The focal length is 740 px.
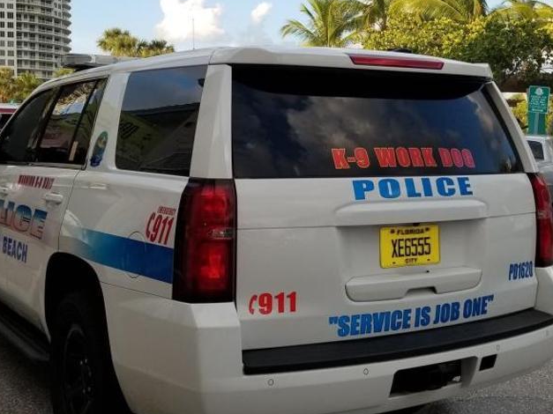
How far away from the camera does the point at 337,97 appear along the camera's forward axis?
299cm

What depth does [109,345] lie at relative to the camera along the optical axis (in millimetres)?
2941

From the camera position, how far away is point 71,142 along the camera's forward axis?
3775mm

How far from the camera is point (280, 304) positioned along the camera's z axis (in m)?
2.70

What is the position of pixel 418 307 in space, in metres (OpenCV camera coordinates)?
(0.57, 0.41, 2.99)

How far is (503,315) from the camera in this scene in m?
3.32

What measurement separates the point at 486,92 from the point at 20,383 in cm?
319

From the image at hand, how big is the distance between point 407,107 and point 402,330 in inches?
36.9

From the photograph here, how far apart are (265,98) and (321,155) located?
0.31 meters

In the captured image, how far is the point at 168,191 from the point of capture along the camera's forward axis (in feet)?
8.99

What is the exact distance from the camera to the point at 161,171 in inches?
115

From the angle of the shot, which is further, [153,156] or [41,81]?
[41,81]

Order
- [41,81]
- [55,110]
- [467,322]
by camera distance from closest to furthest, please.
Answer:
1. [467,322]
2. [55,110]
3. [41,81]

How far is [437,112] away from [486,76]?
39 cm

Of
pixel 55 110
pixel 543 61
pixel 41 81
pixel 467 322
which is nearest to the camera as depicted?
pixel 467 322

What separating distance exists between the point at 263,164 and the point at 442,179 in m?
0.82

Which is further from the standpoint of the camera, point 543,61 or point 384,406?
point 543,61

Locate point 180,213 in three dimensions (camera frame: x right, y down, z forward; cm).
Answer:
(-34, 2, 265)

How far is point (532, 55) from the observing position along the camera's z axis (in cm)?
2495

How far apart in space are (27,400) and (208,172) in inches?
91.6

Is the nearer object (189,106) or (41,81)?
(189,106)

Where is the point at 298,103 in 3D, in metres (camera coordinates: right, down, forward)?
(0.09, -0.41, 2.90)

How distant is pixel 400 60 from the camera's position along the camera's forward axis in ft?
10.2
